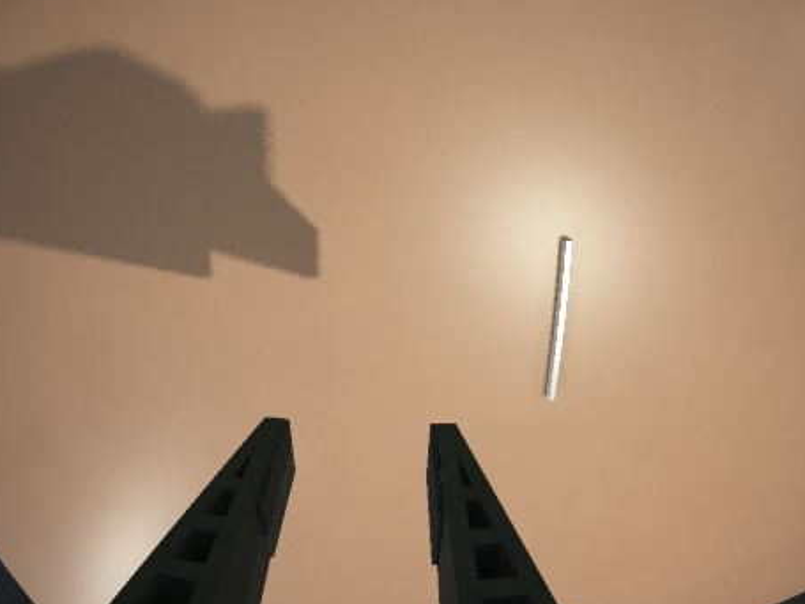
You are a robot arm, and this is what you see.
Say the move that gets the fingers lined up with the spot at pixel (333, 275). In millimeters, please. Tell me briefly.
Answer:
Move 16mm left and 13mm up.
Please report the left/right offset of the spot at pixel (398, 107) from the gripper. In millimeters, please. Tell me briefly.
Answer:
Should be 9mm right.
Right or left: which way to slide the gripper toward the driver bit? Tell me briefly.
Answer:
From what I can see, right.
